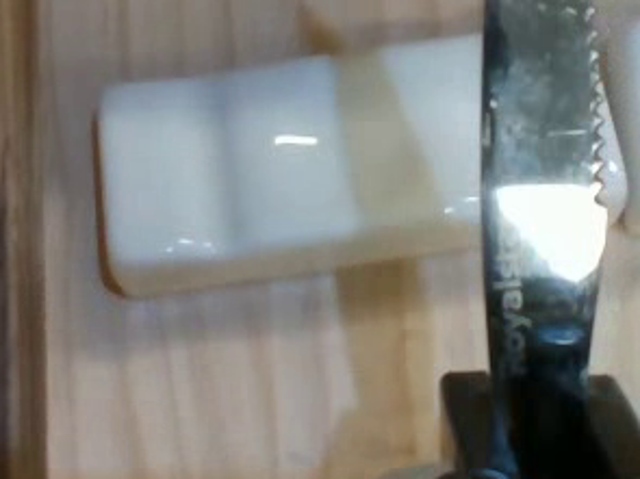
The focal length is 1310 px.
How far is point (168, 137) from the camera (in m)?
0.265
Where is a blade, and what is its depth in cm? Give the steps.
Position in the image: (543, 215)
Edge pixels: (482, 107), (597, 107)
Size in the image = 597 - 482 = 115 px
Physical size ≈ 1.4 cm
Depth = focal length × physical size / size in the image = 1310 × 1.4 / 115 = 15.9 cm
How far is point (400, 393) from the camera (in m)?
0.272
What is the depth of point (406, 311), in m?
0.275
